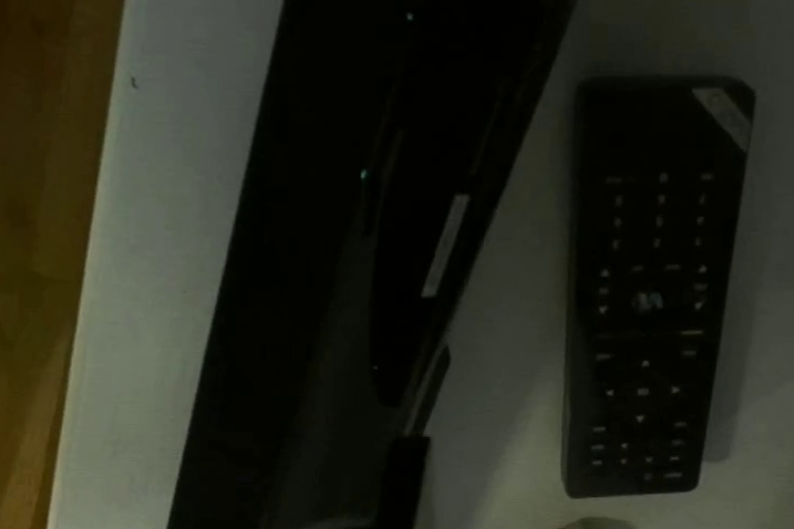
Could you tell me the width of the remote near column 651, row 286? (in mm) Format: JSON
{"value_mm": 55}
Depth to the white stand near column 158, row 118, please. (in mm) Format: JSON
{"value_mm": 253}
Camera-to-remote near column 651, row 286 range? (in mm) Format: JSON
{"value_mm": 279}
